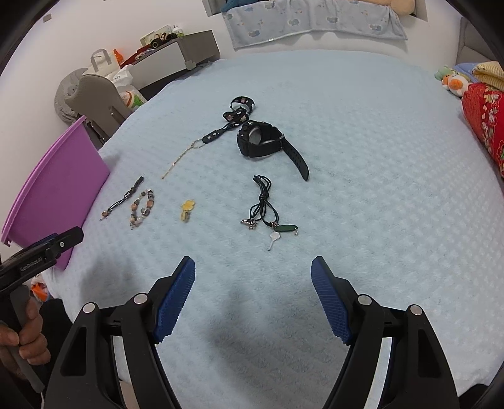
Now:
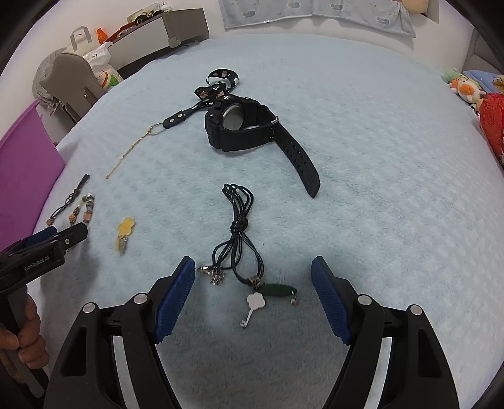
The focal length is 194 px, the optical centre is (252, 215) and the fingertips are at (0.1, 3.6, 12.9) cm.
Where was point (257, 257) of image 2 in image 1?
[274, 213]
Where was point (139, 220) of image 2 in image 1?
[198, 200]
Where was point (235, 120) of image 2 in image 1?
[256, 137]
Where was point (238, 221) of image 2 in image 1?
[263, 193]
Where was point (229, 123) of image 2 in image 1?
[252, 139]
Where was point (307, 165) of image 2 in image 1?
[301, 162]
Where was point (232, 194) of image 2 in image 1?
[258, 181]
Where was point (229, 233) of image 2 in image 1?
[258, 200]
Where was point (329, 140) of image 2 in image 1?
[318, 146]
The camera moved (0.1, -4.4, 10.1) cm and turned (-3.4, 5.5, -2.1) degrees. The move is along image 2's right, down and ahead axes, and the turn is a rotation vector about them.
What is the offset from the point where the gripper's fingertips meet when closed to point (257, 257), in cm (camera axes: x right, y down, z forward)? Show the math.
Same point in image 1: (274, 213)
Lens distortion: small
With the camera's turn undone = (274, 213) rotated by (3.4, -5.5, 2.1) degrees = (256, 202)
Shift in y = 202 - 257 = -55 px
Pixels from centre = 202 - 215 = -13 px
Depth = (focal length × move down - pixels from centre × move ahead) / shift = (194 × (-4.4) - (-13) × 10.1) / (-55) = (-853.6 - (-131.3)) / (-55) = -722.3 / (-55) = 13.1 cm
Right of the camera = (x - centre x) × depth / focal length = (257 - 252) × 13.1 / 194 = 0.3 cm
Down from the camera = (y - centre y) × depth / focal length = (257 - 215) × 13.1 / 194 = 2.8 cm
From the fingertips = (right, down, depth) - fingertips = (0.3, 2.8, 13.1) - (0.1, 3.6, 12.9) = (0.2, -0.8, 0.2) cm
Between the fingers? yes
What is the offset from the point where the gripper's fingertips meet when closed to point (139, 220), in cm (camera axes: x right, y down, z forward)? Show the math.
Same point in image 1: (198, 200)
Lens distortion: too large to triangulate
Depth by eye ≈ 15.4 cm
Right of the camera ≈ -10.2 cm
Down from the camera ≈ 0.4 cm
From the fingertips = (right, down, depth) - fingertips = (-10.2, 0.4, 15.4) - (0.1, 3.6, 12.9) = (-10.3, -3.2, 2.5) cm
Between the fingers? no
